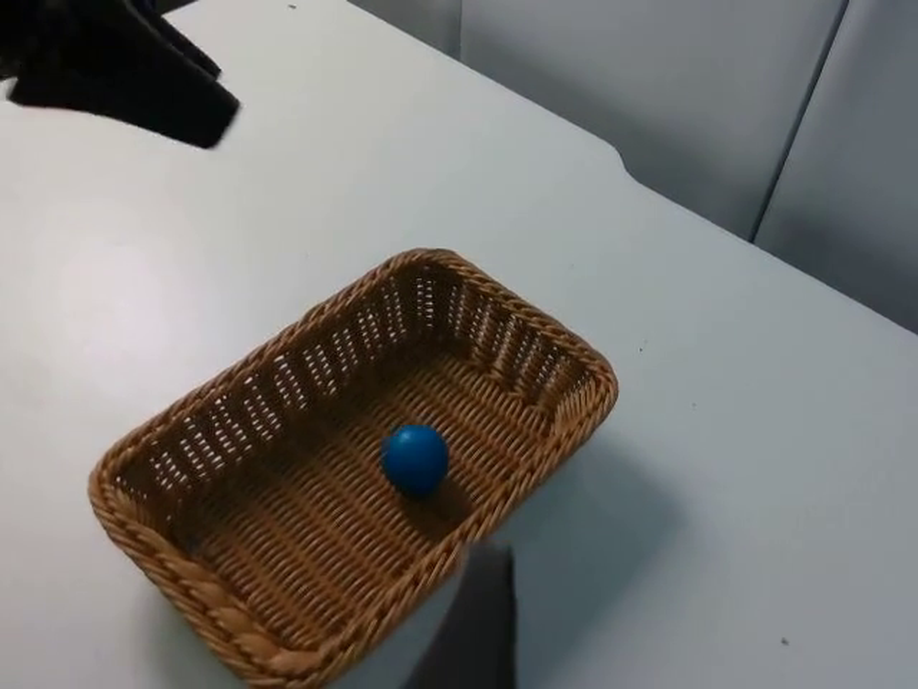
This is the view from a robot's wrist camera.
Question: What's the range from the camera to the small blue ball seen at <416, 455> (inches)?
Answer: ~21.3 in

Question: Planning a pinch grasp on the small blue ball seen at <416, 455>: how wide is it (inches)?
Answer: ~1.6 in

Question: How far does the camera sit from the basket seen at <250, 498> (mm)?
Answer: ~563 mm

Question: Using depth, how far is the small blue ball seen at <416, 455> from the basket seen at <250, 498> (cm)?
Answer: ~11.4 cm

